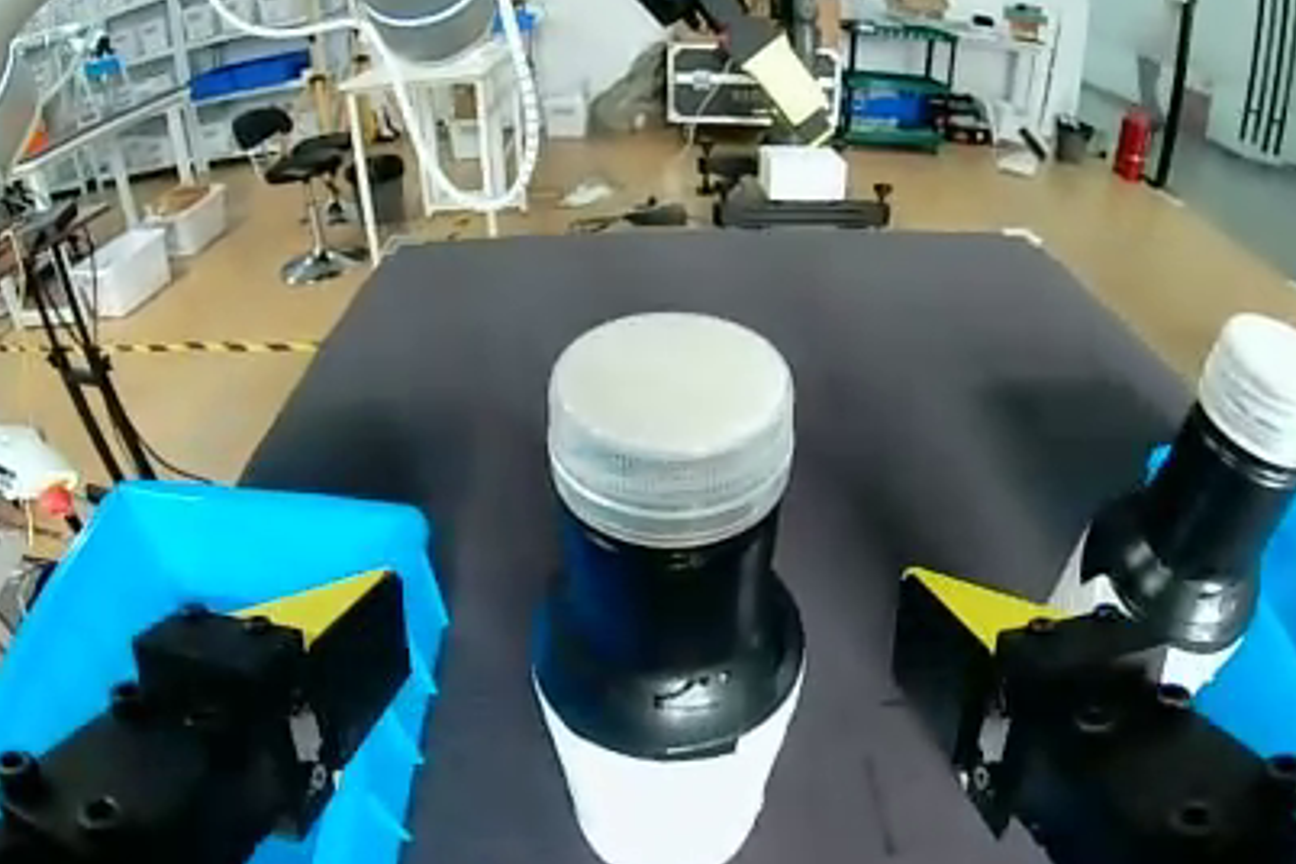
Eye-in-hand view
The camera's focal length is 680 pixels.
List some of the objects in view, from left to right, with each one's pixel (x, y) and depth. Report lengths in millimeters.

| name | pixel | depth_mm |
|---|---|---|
| white storage bin | [127, 269] | 1977 |
| white storage bin | [198, 224] | 2462 |
| black office chair | [317, 159] | 2177 |
| black trash can | [385, 172] | 2503 |
| white box | [565, 117] | 3925 |
| white box | [785, 172] | 2454 |
| red fire extinguisher | [1129, 153] | 3568 |

